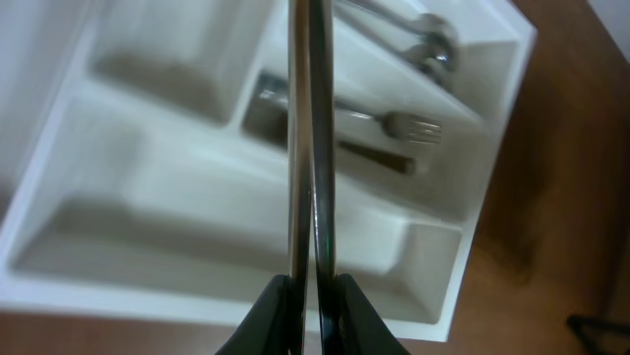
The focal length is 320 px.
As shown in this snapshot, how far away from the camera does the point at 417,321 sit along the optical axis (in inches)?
11.39

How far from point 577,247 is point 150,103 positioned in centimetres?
68.0

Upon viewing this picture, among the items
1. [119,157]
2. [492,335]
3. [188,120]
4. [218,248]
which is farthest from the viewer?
[492,335]

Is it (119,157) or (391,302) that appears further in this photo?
(391,302)

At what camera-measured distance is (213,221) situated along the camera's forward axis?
23.8 cm

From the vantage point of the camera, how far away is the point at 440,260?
0.316m

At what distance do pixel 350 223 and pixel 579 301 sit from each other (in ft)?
1.829

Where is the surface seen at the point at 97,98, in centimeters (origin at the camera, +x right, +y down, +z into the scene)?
(-11.5, -4.2, 16.6)

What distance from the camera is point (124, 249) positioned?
7.77 inches

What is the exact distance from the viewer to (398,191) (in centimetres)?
30.6

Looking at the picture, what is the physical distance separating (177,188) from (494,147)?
0.972 ft

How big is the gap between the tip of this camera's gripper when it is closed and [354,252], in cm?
21.5

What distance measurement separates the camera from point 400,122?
31.1 cm

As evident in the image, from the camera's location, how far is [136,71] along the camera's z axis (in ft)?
0.668

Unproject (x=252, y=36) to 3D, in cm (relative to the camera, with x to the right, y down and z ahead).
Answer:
(-4.0, -8.8, 20.0)

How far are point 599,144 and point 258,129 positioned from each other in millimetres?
619

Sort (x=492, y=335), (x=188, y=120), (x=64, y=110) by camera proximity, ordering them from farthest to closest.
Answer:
(x=492, y=335) > (x=188, y=120) > (x=64, y=110)

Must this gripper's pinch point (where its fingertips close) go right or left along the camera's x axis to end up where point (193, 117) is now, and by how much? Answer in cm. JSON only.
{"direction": "left", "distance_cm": 7.0}

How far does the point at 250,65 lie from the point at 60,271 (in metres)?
0.151

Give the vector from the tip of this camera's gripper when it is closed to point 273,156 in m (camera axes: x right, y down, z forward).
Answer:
(-0.028, -0.049, 0.123)

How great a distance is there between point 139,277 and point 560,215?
591 millimetres

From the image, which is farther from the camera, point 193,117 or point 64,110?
point 193,117

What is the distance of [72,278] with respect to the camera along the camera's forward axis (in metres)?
0.161

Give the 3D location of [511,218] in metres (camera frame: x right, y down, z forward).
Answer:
(0.270, 0.055, 0.439)

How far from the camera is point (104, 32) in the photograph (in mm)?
192

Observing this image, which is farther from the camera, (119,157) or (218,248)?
(218,248)

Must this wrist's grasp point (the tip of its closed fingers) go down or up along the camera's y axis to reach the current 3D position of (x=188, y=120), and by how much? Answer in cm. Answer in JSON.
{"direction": "up", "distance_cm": 6.7}
